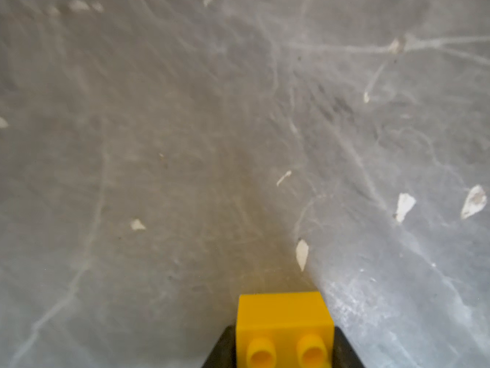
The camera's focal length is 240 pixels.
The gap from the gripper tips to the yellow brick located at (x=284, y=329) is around 0.02m.
